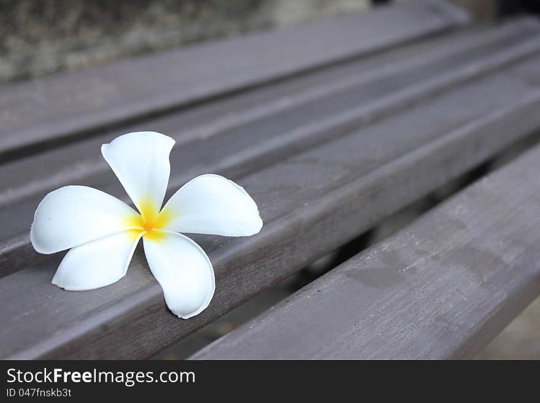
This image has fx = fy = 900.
[request] Find the distance between the white frangipani flower seen at (153, 224) and the camera. Report lengths in centimetres. Just the number.
[reply] 29.3
[request] Work out how far the spot at pixel (303, 257) is from the camera's viewpoint. Report lengths in centimetres. Just the number.
[reply] 32.5
[request] Say the depth of the spot at pixel (280, 149). Report lengths in centimetres. Just the number.
[reply] 39.3
[request] Estimate the real-world distance between the white frangipani flower seen at (153, 224) and the spot at pixel (37, 306). Report lengths in centimetres. Just the number.
[reply] 4.6
[request] Please report the distance between the lens and the spot at pixel (469, 275). Report lengths in centimetres. Just the number.
[reply] 31.5
